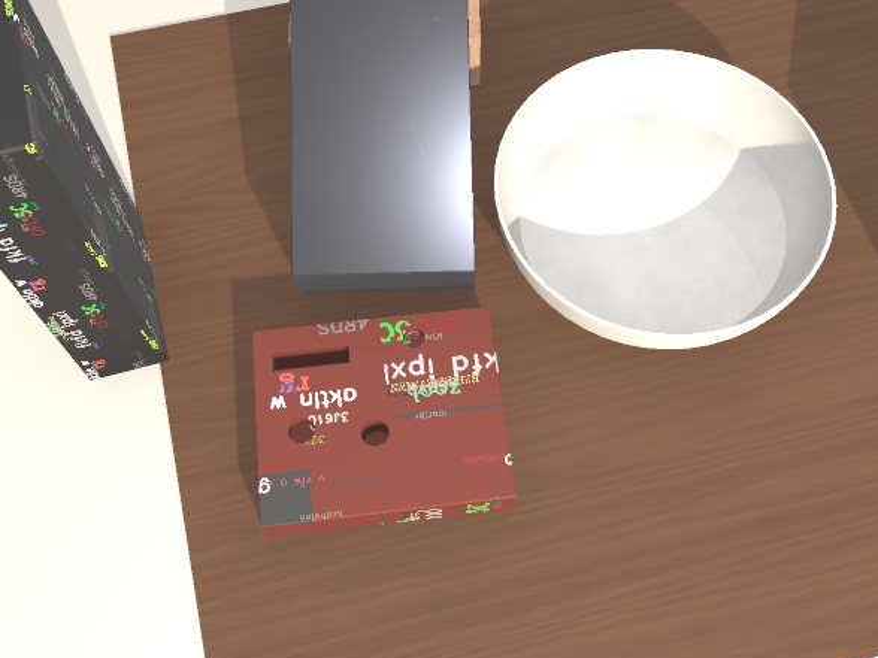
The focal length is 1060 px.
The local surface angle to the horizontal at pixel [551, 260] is 0 deg.
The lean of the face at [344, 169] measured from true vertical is 73 deg.
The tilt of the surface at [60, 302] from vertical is 0 deg.
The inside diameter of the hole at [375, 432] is 0.4 inches.
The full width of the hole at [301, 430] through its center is 0.4 inches.
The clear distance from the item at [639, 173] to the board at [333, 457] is 0.7 inches.
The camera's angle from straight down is 26 deg.
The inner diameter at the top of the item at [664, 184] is 5.0 inches.
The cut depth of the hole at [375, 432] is 0.5 inches.
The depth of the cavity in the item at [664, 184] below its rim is 1.1 inches.
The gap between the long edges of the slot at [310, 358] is 0.3 inches.
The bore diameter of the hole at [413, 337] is 0.3 inches.
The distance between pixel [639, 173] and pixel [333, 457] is 6.9 inches.
